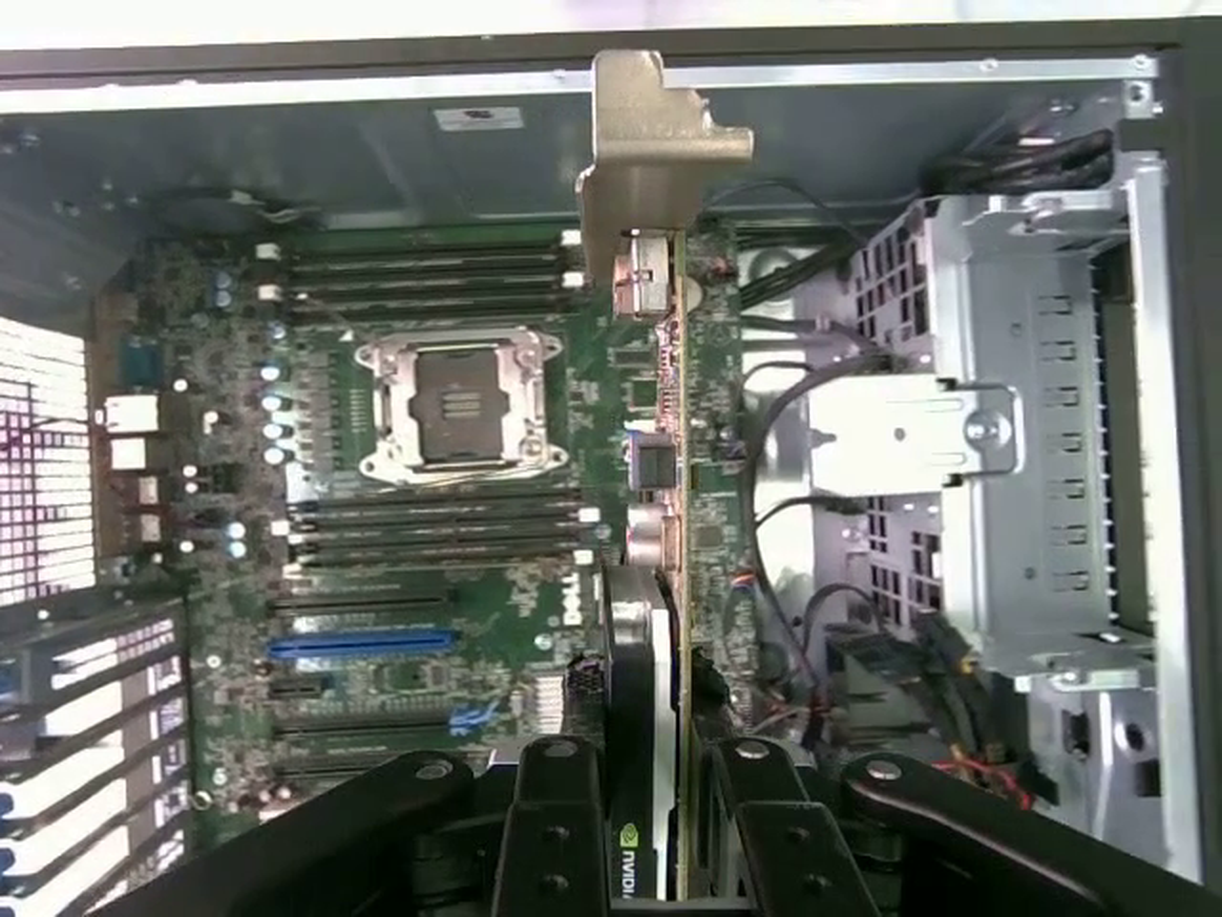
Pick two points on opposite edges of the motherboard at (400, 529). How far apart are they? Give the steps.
Actual span ≈ 29.4 cm
Endpoints: (138, 544), (737, 512)
Apparent span = √((737 - 138)² + (544 - 512)²) = 600 px
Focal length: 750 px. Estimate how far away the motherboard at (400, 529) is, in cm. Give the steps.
Depth = focal length × actual span / apparent span = 750 × 29.4 / 600 = 36.8 cm
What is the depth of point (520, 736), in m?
0.377
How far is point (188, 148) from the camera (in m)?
0.273
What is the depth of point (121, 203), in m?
0.317
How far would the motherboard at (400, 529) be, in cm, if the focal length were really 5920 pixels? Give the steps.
Depth = focal length × actual span / apparent span = 5920 × 29.4 / 600 = 290.1 cm
